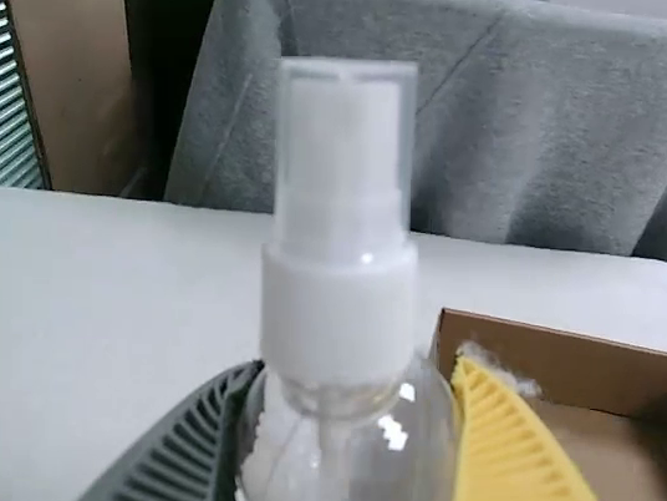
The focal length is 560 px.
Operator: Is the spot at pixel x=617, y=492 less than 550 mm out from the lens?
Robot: yes
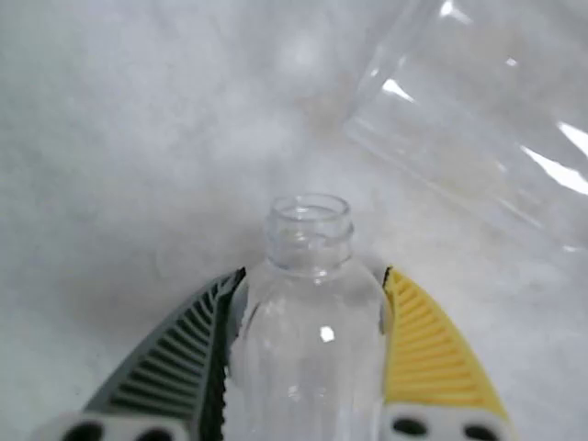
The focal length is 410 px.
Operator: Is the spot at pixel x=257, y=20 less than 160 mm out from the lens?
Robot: yes
